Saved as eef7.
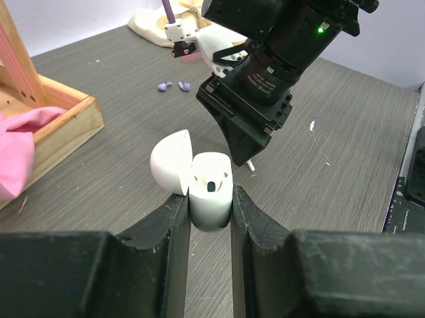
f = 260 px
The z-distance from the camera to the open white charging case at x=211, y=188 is 4.7 in.
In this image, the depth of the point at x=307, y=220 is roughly 13.0 in.
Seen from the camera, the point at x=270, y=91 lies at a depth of 10.5 in.
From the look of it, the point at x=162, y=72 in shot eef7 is 21.3 in from the camera.
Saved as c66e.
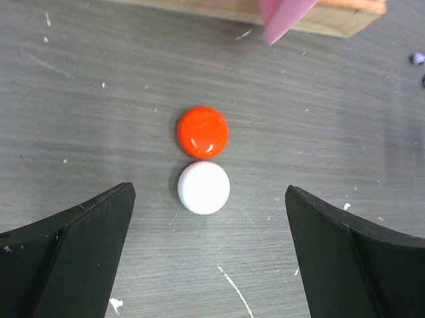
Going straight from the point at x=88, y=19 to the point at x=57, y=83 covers 2.5 in.
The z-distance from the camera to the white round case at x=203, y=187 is 9.2 in.
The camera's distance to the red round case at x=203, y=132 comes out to 9.3 in.
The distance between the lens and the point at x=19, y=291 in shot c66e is 2.5 in.
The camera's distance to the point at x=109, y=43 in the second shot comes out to 9.1 in.
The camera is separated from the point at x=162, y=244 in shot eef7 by 2.6 in.
